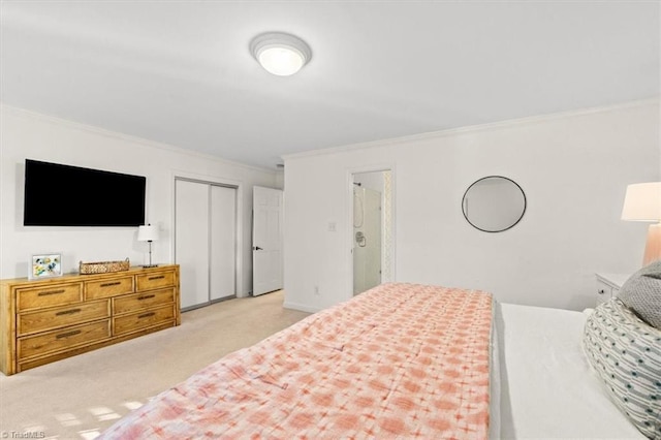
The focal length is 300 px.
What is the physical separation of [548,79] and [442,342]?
2.19 metres

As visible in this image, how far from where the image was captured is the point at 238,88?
2387mm

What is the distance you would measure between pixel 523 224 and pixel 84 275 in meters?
4.52

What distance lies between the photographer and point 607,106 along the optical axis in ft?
8.93

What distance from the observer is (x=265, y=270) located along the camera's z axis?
5484 mm

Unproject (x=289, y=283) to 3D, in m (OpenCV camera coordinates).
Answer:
(-0.63, 0.97, 4.54)

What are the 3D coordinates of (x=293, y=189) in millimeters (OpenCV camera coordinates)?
(-560, -465, 4516)

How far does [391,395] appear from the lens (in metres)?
0.92

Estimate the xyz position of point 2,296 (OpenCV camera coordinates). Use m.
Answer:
(-2.79, 0.65, 2.52)

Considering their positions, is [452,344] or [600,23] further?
[600,23]

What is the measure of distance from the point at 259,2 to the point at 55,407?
2892mm

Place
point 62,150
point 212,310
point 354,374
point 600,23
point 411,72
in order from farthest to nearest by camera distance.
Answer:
point 212,310, point 62,150, point 411,72, point 600,23, point 354,374

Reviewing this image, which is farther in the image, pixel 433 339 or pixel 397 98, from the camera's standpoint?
pixel 397 98

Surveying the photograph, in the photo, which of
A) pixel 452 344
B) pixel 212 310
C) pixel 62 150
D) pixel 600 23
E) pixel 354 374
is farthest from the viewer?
pixel 212 310

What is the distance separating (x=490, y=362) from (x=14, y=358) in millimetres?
3581

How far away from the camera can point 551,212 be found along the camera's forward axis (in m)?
2.96

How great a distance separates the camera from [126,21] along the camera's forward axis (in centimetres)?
163

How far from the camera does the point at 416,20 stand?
1.61 metres

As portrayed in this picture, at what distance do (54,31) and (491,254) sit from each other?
3.95m

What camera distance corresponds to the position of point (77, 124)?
126 inches

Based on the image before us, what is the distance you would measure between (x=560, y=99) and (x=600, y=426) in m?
2.69

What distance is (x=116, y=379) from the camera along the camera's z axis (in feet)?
7.91

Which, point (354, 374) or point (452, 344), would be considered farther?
point (452, 344)
